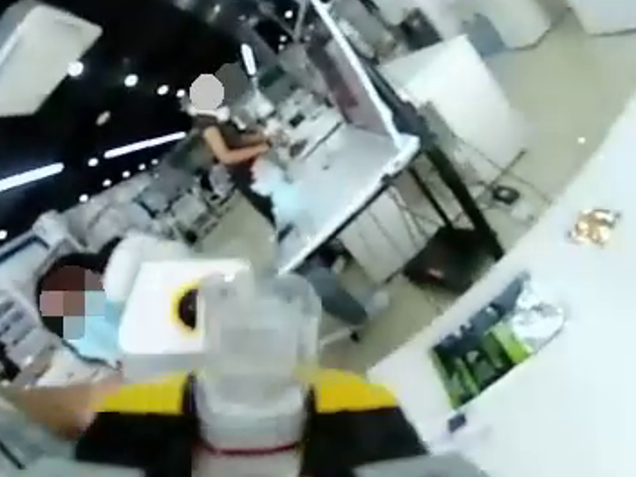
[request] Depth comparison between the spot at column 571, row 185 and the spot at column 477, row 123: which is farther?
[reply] spot at column 477, row 123
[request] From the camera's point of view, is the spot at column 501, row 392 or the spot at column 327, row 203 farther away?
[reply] spot at column 327, row 203
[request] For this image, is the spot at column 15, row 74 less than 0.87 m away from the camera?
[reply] No
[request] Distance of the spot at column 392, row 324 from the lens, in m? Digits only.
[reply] 1.70
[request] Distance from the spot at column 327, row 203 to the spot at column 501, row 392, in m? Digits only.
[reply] 0.36
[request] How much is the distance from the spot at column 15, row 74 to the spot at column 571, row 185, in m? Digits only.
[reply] 2.77
